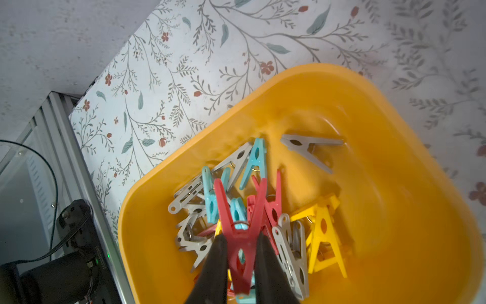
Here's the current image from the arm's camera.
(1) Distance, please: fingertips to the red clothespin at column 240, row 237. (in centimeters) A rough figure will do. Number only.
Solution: 1
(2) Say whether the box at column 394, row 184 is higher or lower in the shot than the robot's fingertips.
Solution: higher
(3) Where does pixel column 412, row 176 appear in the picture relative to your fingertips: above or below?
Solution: above
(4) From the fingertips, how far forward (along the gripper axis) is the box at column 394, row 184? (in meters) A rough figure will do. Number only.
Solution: 0.05
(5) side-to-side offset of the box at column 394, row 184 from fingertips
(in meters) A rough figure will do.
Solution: 0.13 to the right
